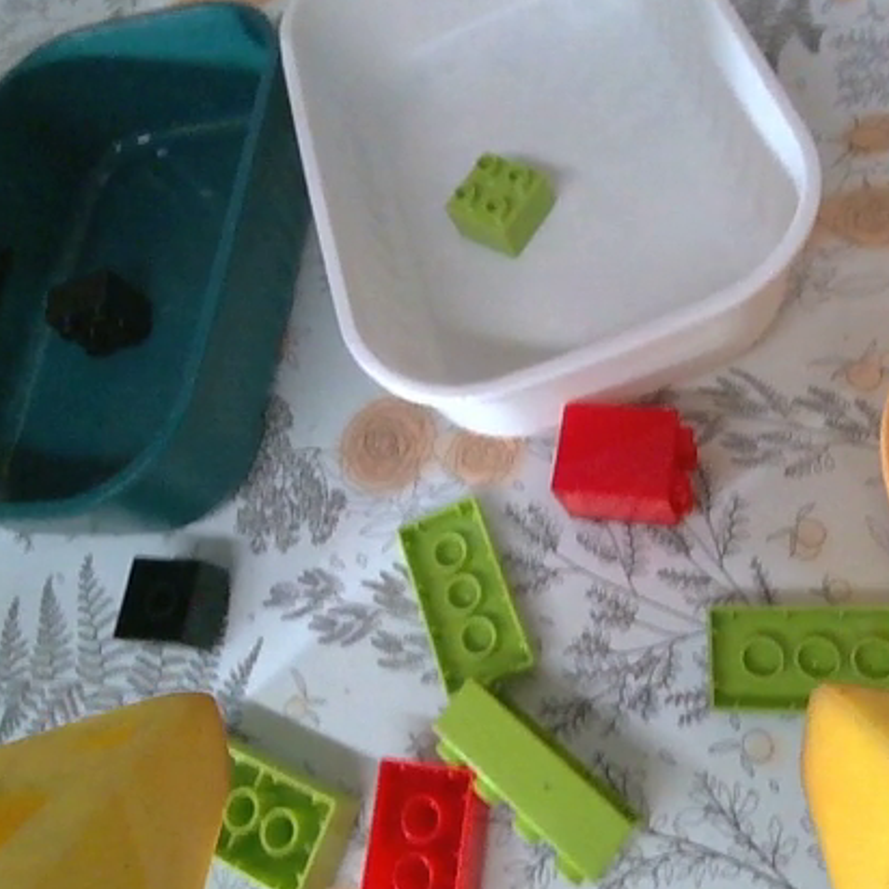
If the red studded brick near (424, 844) and the small lime brick near (277, 818) were accidentally swapped, on which side of the small lime brick near (277, 818) would the red studded brick near (424, 844) then be, right or left?
left
Scanning the image column by column from left to right, which do you reach first, the black cube near (169, 603) or the loose red block near (624, 464)?
the black cube
From the camera's view, which side of the loose red block near (624, 464) should I push, left or right, to slide it toward the black cube near (169, 603)?
right
If you widened the canvas to add room next to the lime six-stud brick near (467, 590) on the side away from the small lime brick near (277, 818), which edge would you extend, left or right?
right
